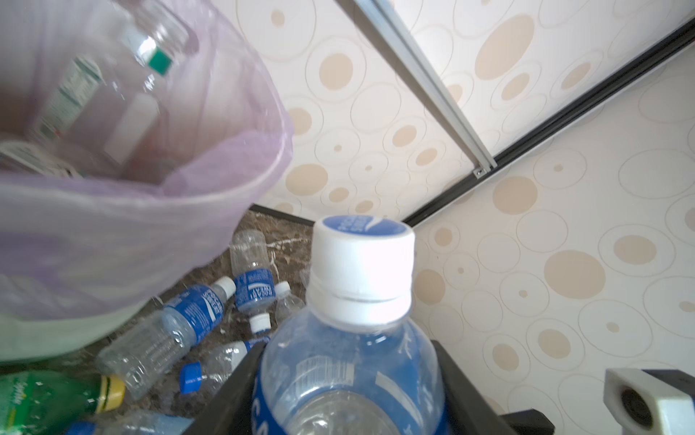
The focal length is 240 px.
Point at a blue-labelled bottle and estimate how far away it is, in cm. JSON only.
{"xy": [143, 354], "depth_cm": 25.9}
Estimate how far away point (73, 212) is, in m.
0.090
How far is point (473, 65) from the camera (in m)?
0.457
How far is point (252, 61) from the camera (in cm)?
25.1
